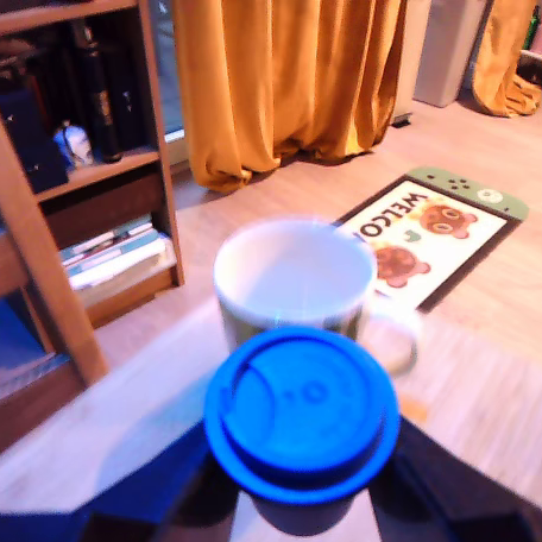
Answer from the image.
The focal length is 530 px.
Q1. Measure the straight-line distance from the white coffee cup at (292,279) to the welcome mat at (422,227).
Options: 273.3 centimeters | 150.2 centimeters
A1. 150.2 centimeters

Q2. Depth reading at the welcome mat?
Options: 173.6 centimeters | 357.2 centimeters
A2. 173.6 centimeters

Q3. Can you estimate how wide the dark blue coffee capsule actually is?
Options: 2.0 centimeters | 3.6 centimeters | 6.6 centimeters | 11.9 centimeters
A3. 3.6 centimeters

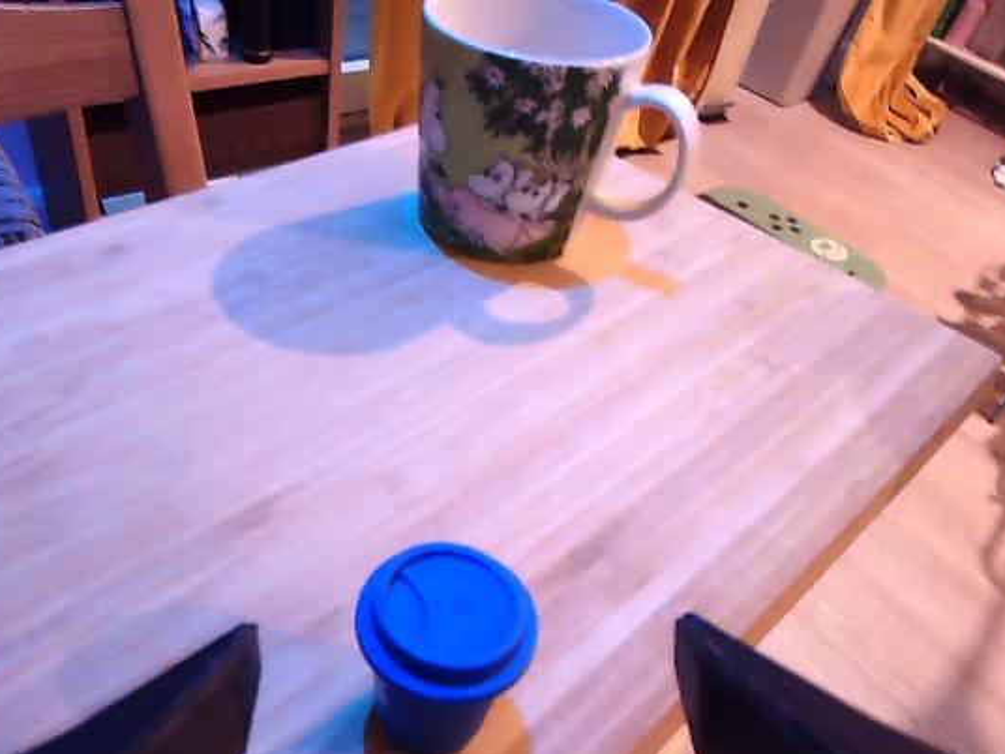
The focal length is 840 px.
Q4. Measure the straight-line distance from the pale wooden table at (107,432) to the dark blue coffee capsule at (443,648).
Options: 66.3 centimeters | 23.4 centimeters | 13.9 centimeters | 39.4 centimeters
A4. 13.9 centimeters

Q5. Depth reading at the white coffee cup?
Options: 17.1 centimeters | 29.4 centimeters
A5. 29.4 centimeters

